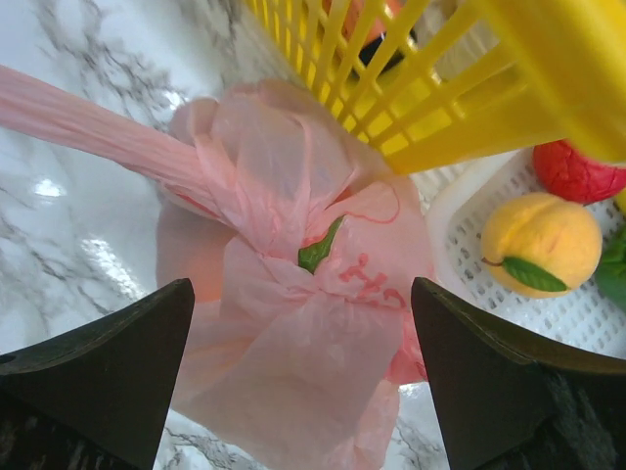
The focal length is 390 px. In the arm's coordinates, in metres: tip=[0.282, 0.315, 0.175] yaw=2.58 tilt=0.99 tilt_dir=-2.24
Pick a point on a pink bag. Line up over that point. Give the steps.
Pink bag: pixel (296, 362)
Where the gripper would land: (299, 287)
Gap right in the picture ≈ 0.000 m
Gap up in the picture ≈ -0.030 m
Picture right, in the arm's axes = (cos(yaw), sin(yaw)) = (cos(2.58), sin(2.58)) = (-0.846, 0.533)
Picture up, in the arm's axes = (-sin(yaw), cos(yaw)) = (-0.533, -0.846)
Move = gap right × picture right + gap up × picture up = 0.000 × (-0.846, 0.533) + (-0.030) × (-0.533, -0.846) = (0.016, 0.025) m
Goal = tip + move = (0.282, 0.315) + (0.016, 0.025) = (0.298, 0.340) m
Distance to move = √(0.016² + 0.025²) = 0.030 m
Lined up before the move (within 0.02 m)? 0.030 ≥ 0.02, so no
